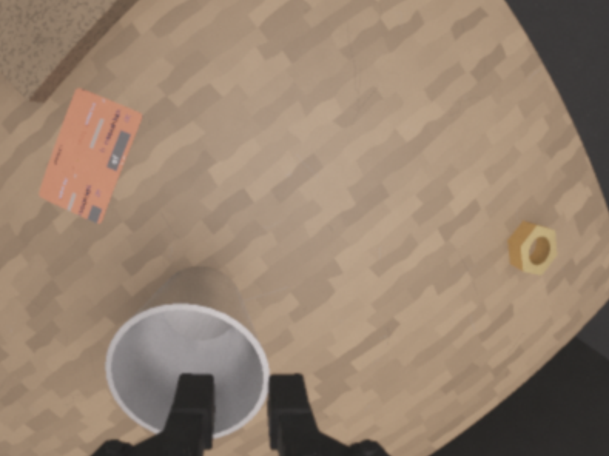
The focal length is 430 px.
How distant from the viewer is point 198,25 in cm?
26.7

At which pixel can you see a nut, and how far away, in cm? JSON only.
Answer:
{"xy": [540, 250], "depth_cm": 33.9}

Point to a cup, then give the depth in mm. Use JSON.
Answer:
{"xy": [188, 350], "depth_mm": 298}

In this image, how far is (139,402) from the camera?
0.225m

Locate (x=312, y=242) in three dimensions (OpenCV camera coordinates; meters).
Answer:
(0.006, 0.011, 0.313)

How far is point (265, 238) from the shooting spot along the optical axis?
12.10 inches

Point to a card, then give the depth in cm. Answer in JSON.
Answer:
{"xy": [90, 154], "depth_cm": 27.4}

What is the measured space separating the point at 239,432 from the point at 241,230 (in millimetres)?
180

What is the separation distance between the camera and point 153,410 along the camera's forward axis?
0.229 metres

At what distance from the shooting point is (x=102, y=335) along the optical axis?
305 millimetres

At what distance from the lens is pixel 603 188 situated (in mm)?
1311

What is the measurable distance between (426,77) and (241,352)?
0.767 ft

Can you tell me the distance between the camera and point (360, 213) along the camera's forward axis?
0.314m

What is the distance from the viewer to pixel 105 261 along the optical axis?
0.293 m

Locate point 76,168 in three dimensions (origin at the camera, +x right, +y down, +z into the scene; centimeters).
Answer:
(-16.1, -4.2, 27.4)
